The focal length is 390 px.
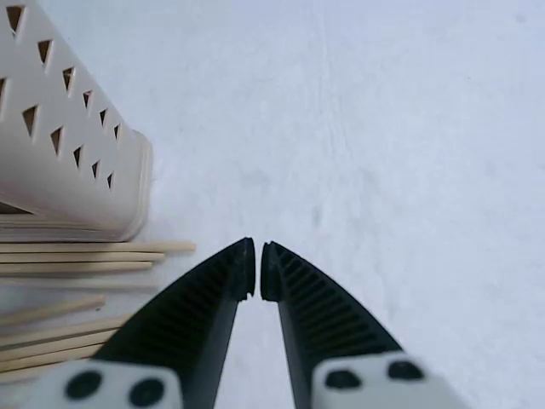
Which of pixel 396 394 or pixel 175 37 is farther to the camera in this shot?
pixel 175 37

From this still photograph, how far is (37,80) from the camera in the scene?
133 mm

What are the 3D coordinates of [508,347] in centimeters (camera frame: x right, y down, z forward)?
(13.2, 8.1, 21.2)

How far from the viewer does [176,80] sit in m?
0.262

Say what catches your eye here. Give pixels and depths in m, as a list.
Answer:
- tabletop [383, 128]: 0.248 m

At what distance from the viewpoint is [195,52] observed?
0.268 meters

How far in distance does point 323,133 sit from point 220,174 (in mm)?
70

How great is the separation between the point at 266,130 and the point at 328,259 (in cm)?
9.0

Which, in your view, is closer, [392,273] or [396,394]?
[396,394]

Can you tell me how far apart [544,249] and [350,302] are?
185 mm

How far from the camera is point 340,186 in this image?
238 millimetres

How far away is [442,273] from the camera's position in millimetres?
223

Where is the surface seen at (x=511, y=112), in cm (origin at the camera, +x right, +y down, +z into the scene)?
(15.5, -5.5, 24.7)

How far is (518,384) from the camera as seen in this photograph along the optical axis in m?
0.207

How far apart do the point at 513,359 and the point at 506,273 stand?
0.046 metres

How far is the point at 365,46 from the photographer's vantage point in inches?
10.40

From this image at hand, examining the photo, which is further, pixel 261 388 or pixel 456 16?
pixel 456 16

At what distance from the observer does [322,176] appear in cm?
24.0
